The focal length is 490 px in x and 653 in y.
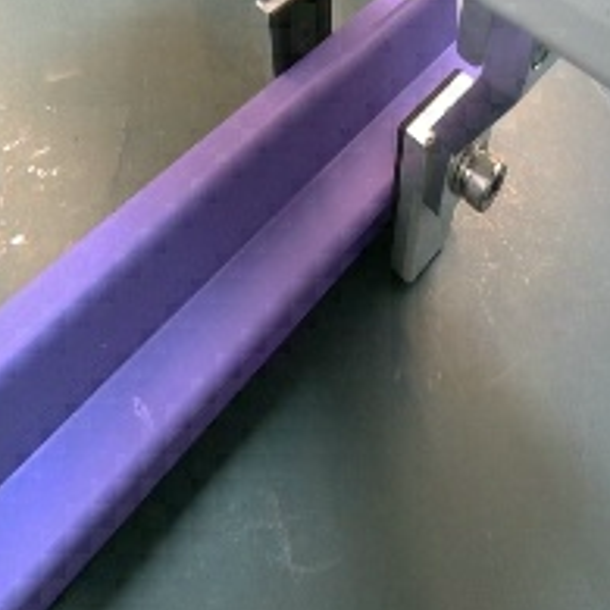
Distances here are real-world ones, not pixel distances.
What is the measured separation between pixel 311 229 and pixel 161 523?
66 mm

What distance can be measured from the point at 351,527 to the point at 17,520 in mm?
71

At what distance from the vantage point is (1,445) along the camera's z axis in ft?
0.355

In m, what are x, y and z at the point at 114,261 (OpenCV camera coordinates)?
(-0.044, -0.008, 0.114)

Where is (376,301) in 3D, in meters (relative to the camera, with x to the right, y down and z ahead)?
(0.020, -0.001, 0.137)

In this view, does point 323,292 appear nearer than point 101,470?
No

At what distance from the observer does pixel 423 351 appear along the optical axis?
130mm

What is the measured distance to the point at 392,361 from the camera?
129 millimetres

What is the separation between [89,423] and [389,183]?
0.091 metres

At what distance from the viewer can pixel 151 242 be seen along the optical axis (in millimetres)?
117

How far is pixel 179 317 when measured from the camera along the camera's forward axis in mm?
125

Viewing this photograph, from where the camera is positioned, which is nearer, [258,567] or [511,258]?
[258,567]

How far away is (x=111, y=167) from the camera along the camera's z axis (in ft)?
0.523

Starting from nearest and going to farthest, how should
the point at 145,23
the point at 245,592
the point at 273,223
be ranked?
the point at 245,592 < the point at 273,223 < the point at 145,23

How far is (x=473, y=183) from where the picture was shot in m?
0.120

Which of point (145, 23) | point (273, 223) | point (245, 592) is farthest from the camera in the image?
point (145, 23)

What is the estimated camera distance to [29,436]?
4.39 inches

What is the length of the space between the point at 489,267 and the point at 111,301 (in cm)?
10.3

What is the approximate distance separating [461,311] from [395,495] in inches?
1.74

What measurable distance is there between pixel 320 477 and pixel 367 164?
0.069m

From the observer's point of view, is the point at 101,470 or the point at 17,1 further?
the point at 17,1

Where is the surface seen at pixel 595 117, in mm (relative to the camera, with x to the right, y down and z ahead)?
(104, -50, 166)

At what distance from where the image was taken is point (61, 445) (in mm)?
113
